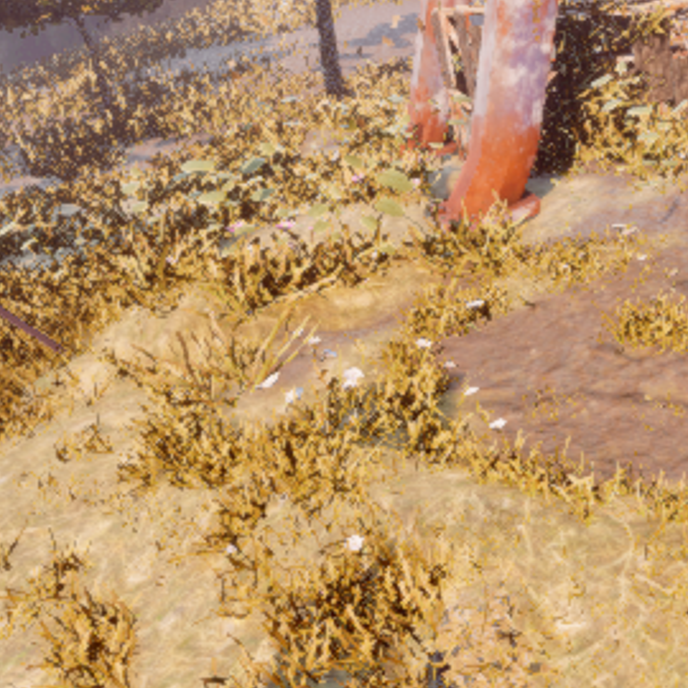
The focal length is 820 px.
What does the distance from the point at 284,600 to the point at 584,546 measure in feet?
9.40

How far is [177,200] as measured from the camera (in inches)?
955

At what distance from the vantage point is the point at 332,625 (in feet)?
21.2

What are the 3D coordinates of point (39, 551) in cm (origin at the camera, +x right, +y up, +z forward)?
(-339, -243, 1021)

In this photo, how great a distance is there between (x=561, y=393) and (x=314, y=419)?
298cm

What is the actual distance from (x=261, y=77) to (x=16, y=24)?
374 inches

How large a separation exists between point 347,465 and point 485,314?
433 centimetres

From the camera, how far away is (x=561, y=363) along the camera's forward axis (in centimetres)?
1035

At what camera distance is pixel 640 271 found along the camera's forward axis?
12.3 meters

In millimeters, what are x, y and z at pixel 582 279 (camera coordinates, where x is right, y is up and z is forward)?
(3729, 1000, 12244)

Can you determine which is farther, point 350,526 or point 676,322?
point 676,322

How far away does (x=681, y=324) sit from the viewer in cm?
980

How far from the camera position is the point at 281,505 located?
28.7ft

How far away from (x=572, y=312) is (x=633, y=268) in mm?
1583

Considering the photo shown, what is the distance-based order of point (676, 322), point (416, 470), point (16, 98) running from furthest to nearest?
point (16, 98), point (676, 322), point (416, 470)

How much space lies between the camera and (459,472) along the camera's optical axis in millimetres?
8331

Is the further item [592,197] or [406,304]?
[592,197]

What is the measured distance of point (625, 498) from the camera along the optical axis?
7187 mm

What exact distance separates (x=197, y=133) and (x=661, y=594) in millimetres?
31814

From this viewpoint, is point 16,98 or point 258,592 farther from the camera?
point 16,98

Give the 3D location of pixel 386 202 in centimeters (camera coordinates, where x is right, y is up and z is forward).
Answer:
(80, 236, 1397)

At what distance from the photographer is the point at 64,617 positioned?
8.21 meters

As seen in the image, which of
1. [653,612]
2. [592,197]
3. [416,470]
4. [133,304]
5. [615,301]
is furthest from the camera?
[592,197]
